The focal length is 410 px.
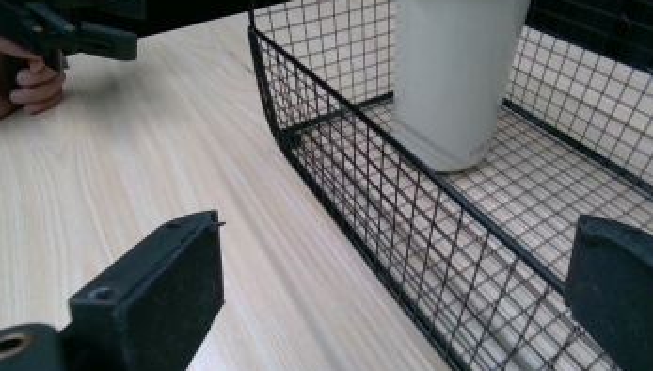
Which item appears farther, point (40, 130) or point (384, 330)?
point (40, 130)

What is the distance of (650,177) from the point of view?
29.0cm

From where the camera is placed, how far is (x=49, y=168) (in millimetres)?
352

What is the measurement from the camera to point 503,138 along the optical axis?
33.8 cm

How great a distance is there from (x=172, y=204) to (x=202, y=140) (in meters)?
0.080

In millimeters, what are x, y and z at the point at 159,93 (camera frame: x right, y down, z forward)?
(-172, -95, 436)

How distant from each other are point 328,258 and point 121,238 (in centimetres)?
14.5

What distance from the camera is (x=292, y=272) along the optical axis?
25.6 cm

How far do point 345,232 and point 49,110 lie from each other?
0.342m

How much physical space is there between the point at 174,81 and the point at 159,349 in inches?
16.89

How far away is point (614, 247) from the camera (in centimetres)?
7.5

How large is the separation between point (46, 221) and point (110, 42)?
15.4cm

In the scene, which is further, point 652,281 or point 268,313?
point 268,313

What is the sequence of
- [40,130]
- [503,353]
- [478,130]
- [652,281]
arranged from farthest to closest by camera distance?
[40,130] > [478,130] > [503,353] > [652,281]

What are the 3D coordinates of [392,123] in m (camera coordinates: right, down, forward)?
(0.059, -0.055, 0.363)

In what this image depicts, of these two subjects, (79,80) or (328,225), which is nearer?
(328,225)

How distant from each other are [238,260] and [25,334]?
209 mm

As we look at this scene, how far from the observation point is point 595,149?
0.316 meters

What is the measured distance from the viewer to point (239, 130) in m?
0.375

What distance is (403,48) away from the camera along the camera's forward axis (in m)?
0.261

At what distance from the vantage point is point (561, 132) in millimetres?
332

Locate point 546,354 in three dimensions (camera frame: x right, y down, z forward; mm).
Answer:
(114, 88, 201)

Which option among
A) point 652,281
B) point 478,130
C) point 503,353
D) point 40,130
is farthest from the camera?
point 40,130
